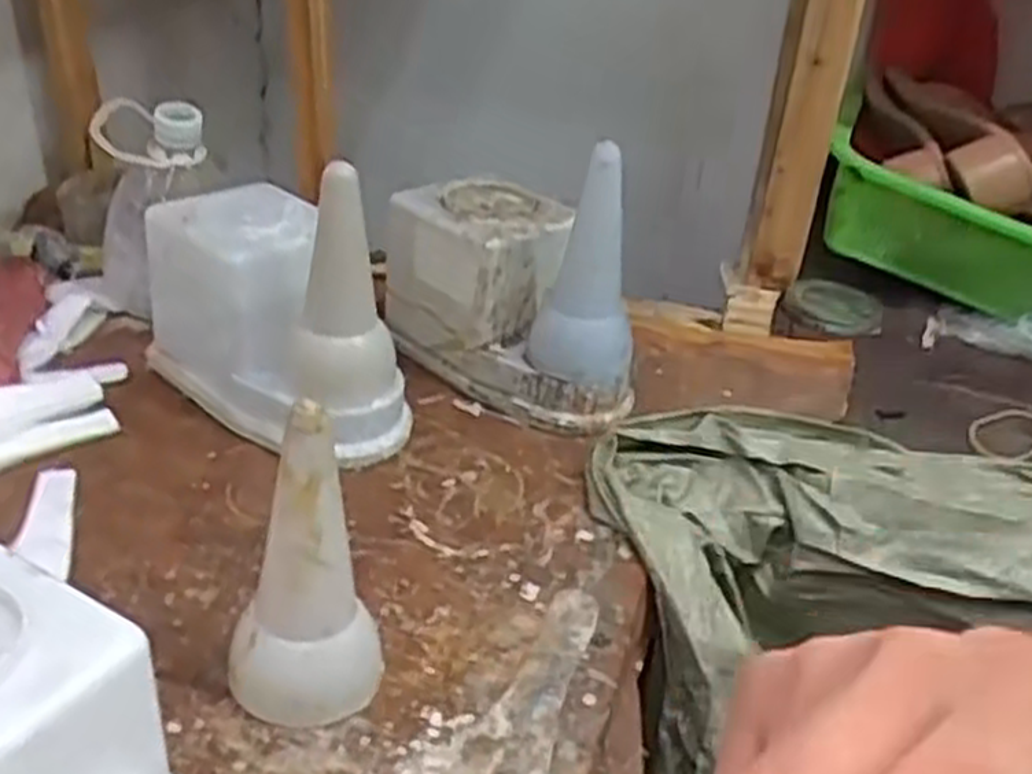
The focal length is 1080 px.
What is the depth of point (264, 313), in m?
0.642
